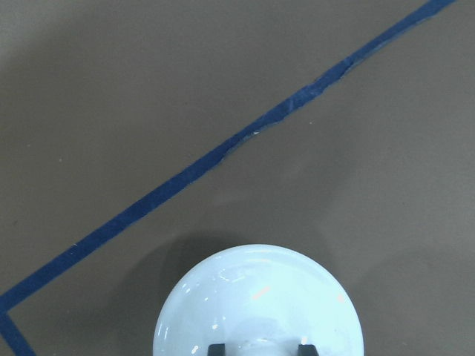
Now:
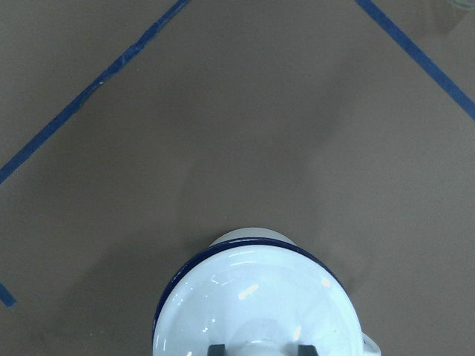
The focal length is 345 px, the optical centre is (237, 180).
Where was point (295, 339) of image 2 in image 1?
out of view
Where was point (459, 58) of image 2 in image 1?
out of view
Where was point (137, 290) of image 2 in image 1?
out of view
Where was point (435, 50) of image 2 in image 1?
out of view
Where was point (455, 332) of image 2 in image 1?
out of view
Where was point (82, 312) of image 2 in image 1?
out of view
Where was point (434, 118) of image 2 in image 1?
out of view
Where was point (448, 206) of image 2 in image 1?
out of view
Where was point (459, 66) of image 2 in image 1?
out of view
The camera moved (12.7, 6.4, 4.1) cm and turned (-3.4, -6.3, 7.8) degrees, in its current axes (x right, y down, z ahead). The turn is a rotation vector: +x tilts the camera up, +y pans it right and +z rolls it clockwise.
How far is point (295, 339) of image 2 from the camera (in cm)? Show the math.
Same point in image 1: out of view, so can't triangulate
Depth by eye ~ 15.9 cm
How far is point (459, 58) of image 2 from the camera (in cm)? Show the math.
Same point in image 1: out of view, so can't triangulate
Depth by eye ~ 27.7 cm
